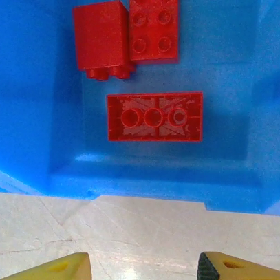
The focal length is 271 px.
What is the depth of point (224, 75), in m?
0.187
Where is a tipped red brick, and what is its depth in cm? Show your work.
Location: (101, 37)
Opposite edges: (75, 45), (127, 38)
Size in pixels = √((127 - 75)² + (45 - 38)²) = 52 px
Actual size ≈ 3.4 cm
Depth = focal length × actual size / size in pixels = 271 × 3.4 / 52 = 17.7 cm
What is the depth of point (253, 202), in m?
0.147
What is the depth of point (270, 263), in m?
0.207
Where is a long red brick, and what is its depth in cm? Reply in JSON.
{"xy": [154, 117], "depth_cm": 18.2}
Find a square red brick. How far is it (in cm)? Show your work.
Location: (153, 30)
Opposite edges: (129, 31), (178, 31)
Size in pixels = 178 - 129 = 49 px
Actual size ≈ 3.2 cm
Depth = focal length × actual size / size in pixels = 271 × 3.2 / 49 = 17.7 cm
